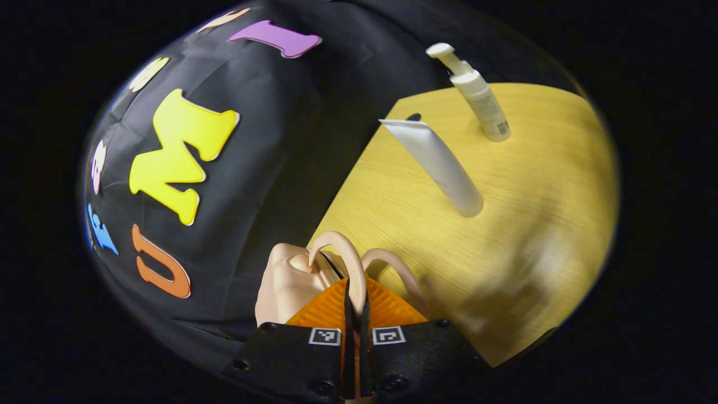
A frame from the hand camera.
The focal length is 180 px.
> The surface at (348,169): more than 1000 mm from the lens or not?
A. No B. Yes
A.
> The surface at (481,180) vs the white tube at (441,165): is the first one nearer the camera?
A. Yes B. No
B.
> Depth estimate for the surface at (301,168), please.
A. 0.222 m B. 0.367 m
B.
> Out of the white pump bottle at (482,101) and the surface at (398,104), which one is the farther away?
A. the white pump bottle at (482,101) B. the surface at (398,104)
B.
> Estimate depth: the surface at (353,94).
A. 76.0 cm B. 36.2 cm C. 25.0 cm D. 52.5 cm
B.
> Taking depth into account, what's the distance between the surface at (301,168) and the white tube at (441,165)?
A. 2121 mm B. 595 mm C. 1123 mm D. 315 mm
D.
